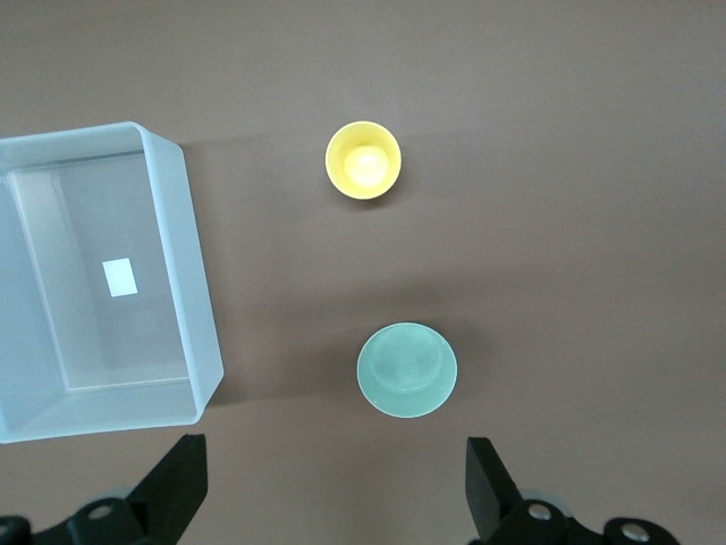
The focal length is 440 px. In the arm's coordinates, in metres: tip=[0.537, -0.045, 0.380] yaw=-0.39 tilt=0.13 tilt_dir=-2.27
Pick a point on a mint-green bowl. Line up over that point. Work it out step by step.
Mint-green bowl: at (406, 362)
Where the gripper would land: (370, 261)
Error right in the image ≈ 0.045 m
Error up in the image ≈ -0.133 m
Image right, in the arm's axes = (cos(yaw), sin(yaw)) = (cos(-0.39), sin(-0.39)) = (0.925, -0.380)
Image up, in the arm's axes = (-sin(yaw), cos(yaw)) = (0.380, 0.925)
Move = error right × image right + error up × image up = 0.045 × (0.925, -0.380) + (-0.133) × (0.380, 0.925) = (-0.009, -0.140) m
Goal = tip + move = (0.537, -0.045) + (-0.009, -0.140) = (0.528, -0.185) m
Length of the move = √((-0.009)² + (-0.140)²) = 0.140 m
Lined up to begin with (within 0.02 m)? 0.140 ≥ 0.02, so no
